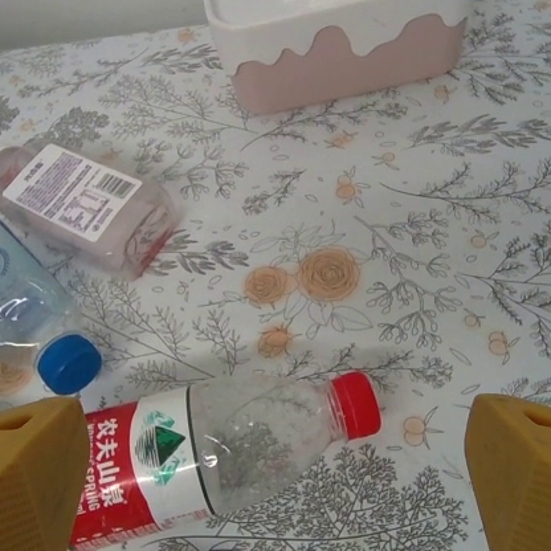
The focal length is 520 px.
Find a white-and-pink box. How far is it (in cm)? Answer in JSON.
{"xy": [330, 7], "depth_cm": 34.2}
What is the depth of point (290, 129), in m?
0.407
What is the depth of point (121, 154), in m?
0.423
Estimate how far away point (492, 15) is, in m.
0.438
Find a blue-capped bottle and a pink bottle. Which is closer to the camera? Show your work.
Blue-capped bottle: pixel (9, 305), depth ≈ 30.0 cm
Pink bottle: pixel (92, 209), depth ≈ 34.2 cm
Depths: 30.0 < 34.2
Answer: blue-capped bottle
